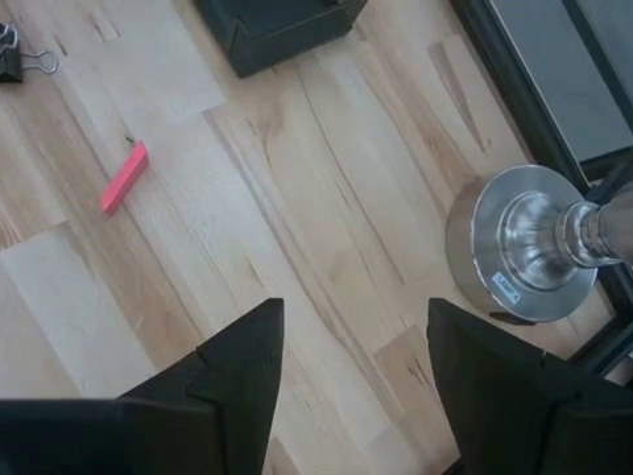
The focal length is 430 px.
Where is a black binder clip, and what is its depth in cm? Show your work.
Location: (1, 54)
Edge pixels: (14, 26), (21, 82)
Size in pixels = sqrt((21 - 14)**2 + (82 - 26)**2) = 56 px
Real size ~ 3.6 cm
Depth = focal length * real size / size in pixels = 430 * 3.6 / 56 = 27.6 cm
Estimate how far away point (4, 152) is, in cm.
26.4
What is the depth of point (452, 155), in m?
0.362
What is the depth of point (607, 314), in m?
0.389
